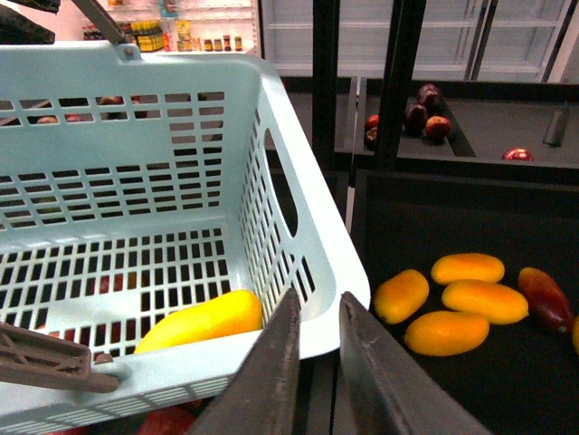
[request] Which statement about distance from the camera is false: the mango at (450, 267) is nearer or the yellow fruit at (233, 313) is nearer?
a. the yellow fruit is nearer
b. the mango is nearer
[reply] b
[request] If the picture were mirrored vertically, on which side of the yellow fruit at (233, 313) would the mango show up, right or left?
a. right
b. left
[reply] a
[request] Sweeping a vertical line from the image's left edge toward its right, would it reach the mango before the yellow fruit at (233, 313)?
a. yes
b. no
[reply] b
